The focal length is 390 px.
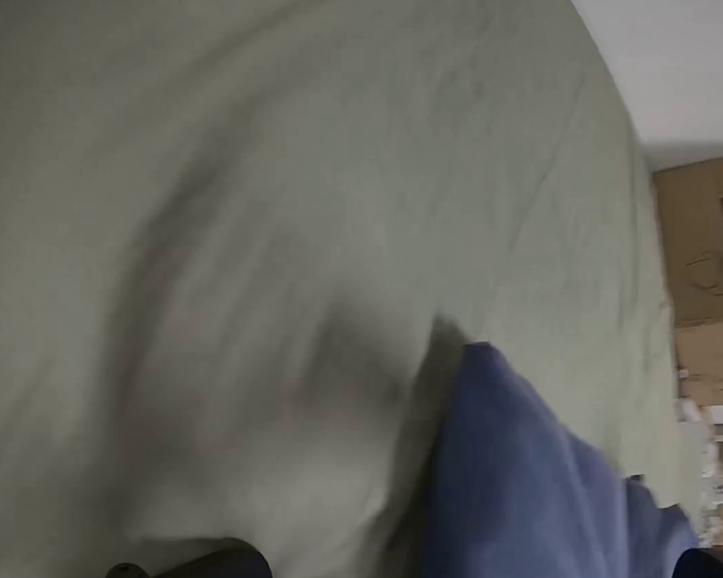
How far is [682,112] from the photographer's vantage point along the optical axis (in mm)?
774

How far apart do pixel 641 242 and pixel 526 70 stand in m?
0.377

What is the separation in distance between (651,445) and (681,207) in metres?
0.818

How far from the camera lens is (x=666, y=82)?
0.738 meters

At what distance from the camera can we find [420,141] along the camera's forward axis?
0.489 feet

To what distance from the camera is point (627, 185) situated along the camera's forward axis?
0.481 m

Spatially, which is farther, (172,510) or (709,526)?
(709,526)

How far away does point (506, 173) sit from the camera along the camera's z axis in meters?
0.195

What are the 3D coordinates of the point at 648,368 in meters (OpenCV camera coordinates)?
(0.362, 0.089, 0.392)

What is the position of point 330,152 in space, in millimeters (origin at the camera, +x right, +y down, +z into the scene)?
(-11, -42, 118)

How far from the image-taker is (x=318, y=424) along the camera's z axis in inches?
3.81

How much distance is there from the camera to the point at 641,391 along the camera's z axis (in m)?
0.346

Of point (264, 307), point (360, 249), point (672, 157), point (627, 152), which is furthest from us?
point (672, 157)

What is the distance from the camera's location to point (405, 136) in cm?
14.3

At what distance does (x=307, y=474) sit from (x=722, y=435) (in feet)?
10.572

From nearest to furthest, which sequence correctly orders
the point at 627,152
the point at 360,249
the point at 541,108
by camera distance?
the point at 360,249 → the point at 541,108 → the point at 627,152

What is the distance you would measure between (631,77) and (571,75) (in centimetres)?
68.3

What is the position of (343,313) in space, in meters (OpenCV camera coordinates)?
(-0.005, 0.007, 0.110)

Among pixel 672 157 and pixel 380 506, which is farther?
pixel 672 157

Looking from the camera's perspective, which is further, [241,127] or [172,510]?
[241,127]

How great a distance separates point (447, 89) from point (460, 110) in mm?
13

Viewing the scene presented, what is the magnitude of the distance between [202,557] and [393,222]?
10.9 centimetres

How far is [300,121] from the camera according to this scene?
4.43 inches
